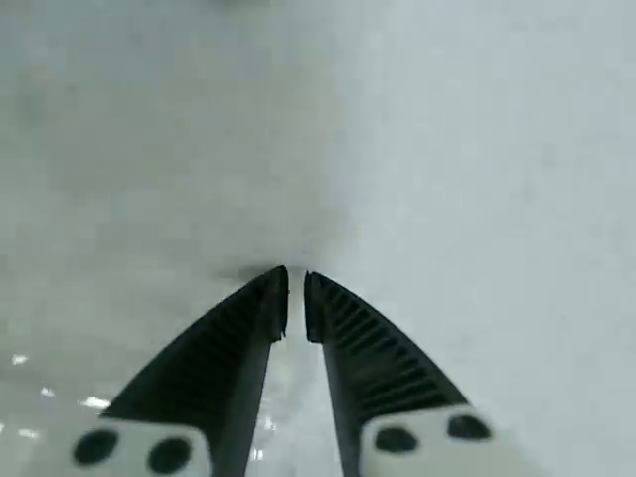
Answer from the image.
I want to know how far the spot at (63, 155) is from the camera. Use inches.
4.7 in.
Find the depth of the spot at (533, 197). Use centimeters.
15.2 cm.
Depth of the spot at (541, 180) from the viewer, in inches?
5.9 in.
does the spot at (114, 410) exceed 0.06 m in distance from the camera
Yes.
